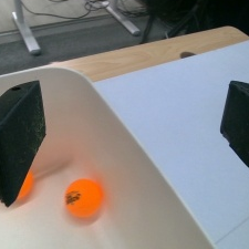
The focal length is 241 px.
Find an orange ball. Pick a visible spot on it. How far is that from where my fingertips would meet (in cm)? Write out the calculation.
Where the fingertips would meet: pixel (128, 106), depth: about 10.8 cm
Orange ball: pixel (83, 196), depth: about 26.1 cm
Ahead = object depth - fingertip depth = 26.1 - 10.8 = 15.3 cm
Right of the fingertips: about -4.2 cm
Down from the fingertips: about 9.2 cm
Distance = sqrt(ahead^2 + right^2 + down^2) = sqrt(15.3^2 + (-4.2)^2 + 9.2^2) = 18.3 cm
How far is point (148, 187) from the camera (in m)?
0.18
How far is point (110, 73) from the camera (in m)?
0.49
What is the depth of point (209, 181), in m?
0.33
